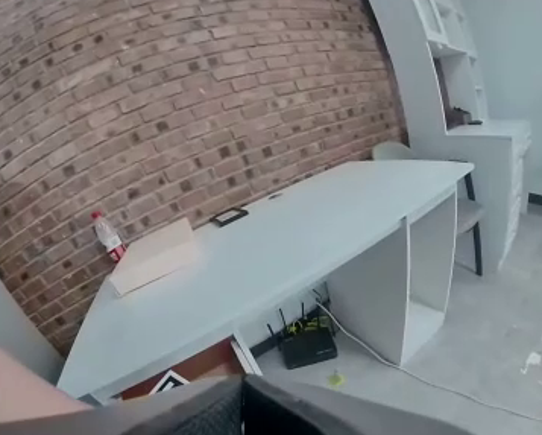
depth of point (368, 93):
124.0 cm
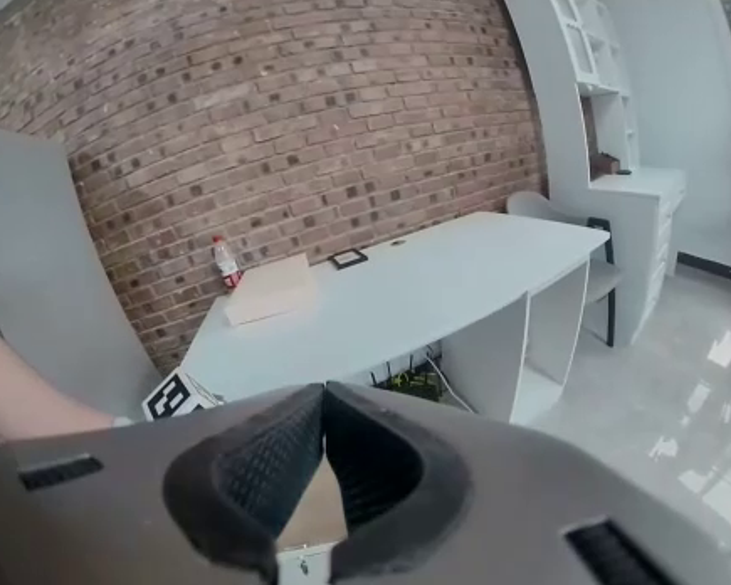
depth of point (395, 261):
84.2 cm
